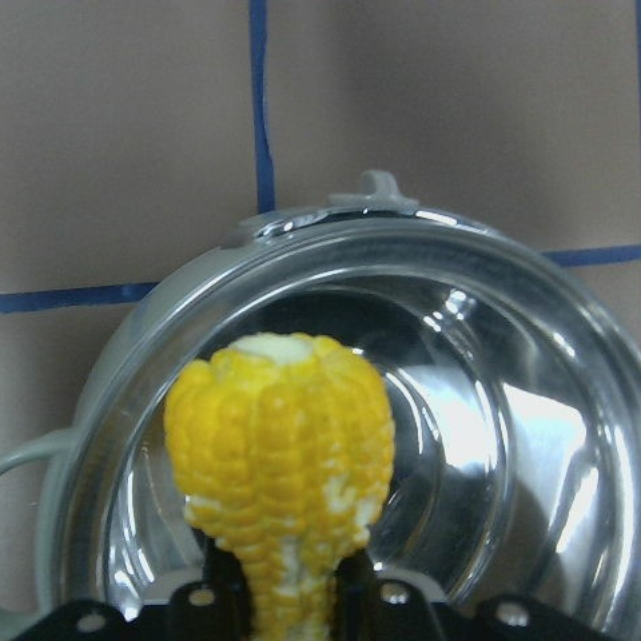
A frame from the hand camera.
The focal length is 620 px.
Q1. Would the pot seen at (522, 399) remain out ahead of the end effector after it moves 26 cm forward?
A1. No.

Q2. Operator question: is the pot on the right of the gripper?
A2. Yes.

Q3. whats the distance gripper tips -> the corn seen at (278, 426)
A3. 6 cm.

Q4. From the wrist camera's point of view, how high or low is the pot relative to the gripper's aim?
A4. Up: 1 cm.

